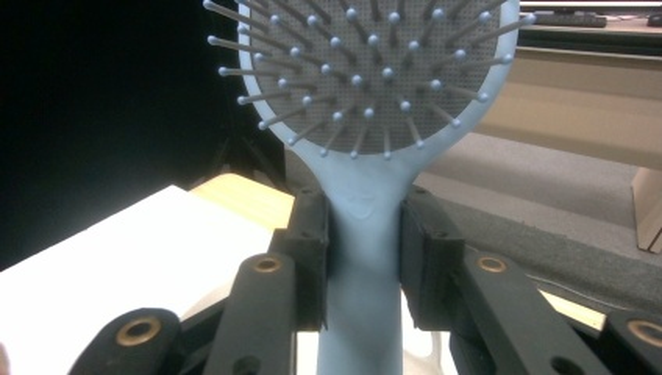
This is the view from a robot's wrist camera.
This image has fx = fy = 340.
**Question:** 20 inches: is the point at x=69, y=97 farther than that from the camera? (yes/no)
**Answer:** yes

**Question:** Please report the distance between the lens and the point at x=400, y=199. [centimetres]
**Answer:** 9.0 centimetres

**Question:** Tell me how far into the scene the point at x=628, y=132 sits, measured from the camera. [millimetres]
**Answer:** 1196 millimetres

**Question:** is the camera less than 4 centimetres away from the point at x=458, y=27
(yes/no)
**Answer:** no

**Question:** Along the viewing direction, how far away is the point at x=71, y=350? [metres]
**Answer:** 0.287 metres

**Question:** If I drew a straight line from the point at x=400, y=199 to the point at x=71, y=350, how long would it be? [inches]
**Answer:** 13.3 inches

